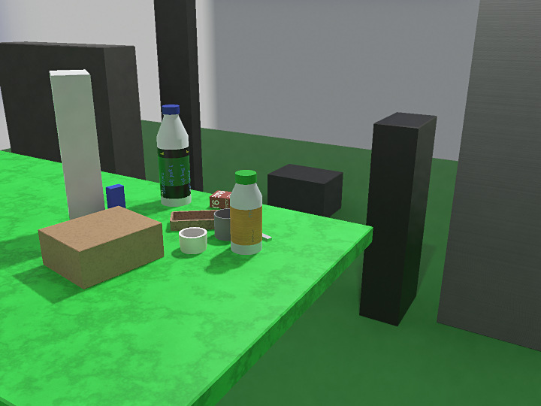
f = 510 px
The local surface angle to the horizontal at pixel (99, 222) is 0°.
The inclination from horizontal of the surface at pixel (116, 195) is 90°.
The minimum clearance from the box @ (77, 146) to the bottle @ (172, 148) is 116 millimeters.
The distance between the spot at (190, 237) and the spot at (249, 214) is 92 millimeters.
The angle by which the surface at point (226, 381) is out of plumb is 0°.
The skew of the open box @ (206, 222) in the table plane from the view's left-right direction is 7°.
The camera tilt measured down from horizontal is 20°.
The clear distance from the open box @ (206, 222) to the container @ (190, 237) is 51 millimeters.
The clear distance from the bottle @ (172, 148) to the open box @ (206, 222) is 68 millimeters.
